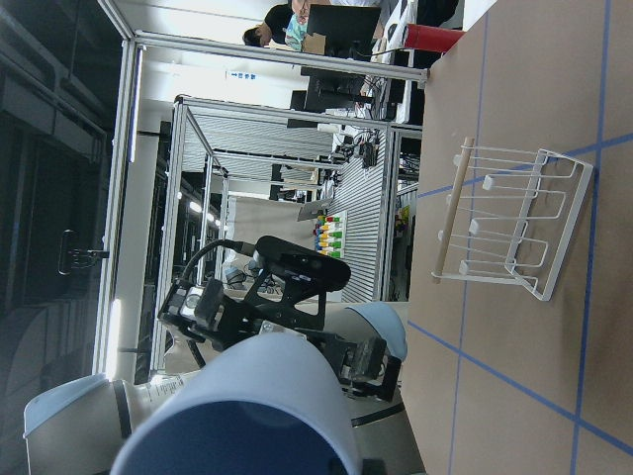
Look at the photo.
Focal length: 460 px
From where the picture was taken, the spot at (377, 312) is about 50.5 centimeters away.
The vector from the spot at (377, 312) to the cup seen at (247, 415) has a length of 30.1 centimeters.
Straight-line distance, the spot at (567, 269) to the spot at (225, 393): 69.5 centimeters.
